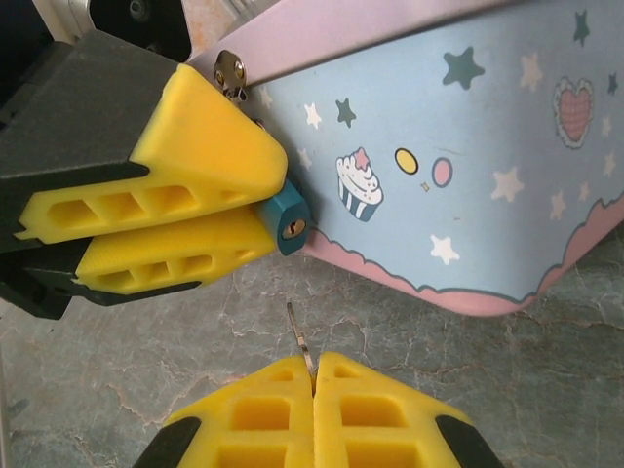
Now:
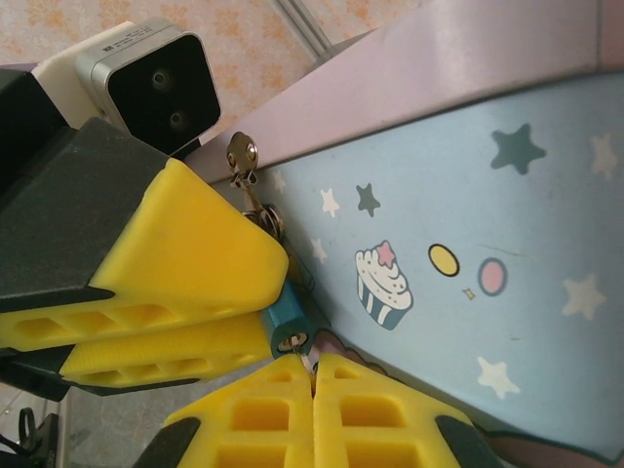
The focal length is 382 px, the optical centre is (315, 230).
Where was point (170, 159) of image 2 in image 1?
moved
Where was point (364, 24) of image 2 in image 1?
out of view
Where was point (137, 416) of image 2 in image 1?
[83, 363]
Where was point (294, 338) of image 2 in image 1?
moved
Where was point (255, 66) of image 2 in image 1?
hidden
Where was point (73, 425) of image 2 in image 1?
[9, 393]
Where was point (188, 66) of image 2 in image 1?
out of view
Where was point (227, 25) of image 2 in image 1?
out of view
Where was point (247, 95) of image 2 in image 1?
hidden
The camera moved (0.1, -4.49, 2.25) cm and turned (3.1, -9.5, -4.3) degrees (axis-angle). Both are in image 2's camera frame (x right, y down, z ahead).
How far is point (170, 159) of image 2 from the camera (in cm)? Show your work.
In image 1: it moved, so can't triangulate
Depth by eye ≈ 9.2 cm
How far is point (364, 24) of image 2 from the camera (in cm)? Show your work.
In image 1: out of view, so can't triangulate
Depth by eye ≈ 67.2 cm
